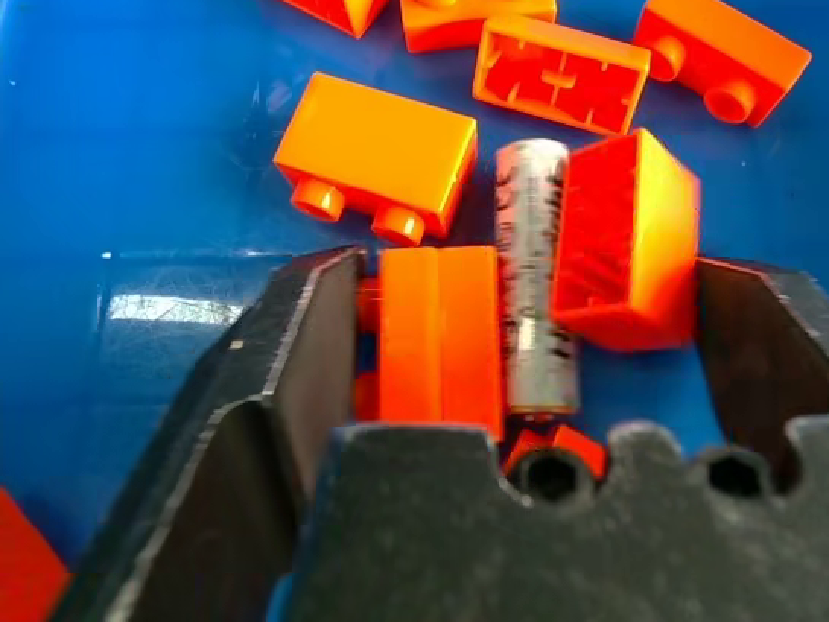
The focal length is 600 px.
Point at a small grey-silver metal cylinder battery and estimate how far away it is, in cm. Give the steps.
Position in the image: (536, 272)
Edge pixels: (530, 140), (540, 414)
Apparent span = √((540 - 530)² + (414 - 140)²) = 274 px
Physical span ≈ 4.5 cm
Distance = focal length · physical span / apparent span = 600 · 4.5 / 274 = 9.9 cm
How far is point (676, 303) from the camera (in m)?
0.093
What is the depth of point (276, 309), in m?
0.075
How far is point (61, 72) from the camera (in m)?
0.120
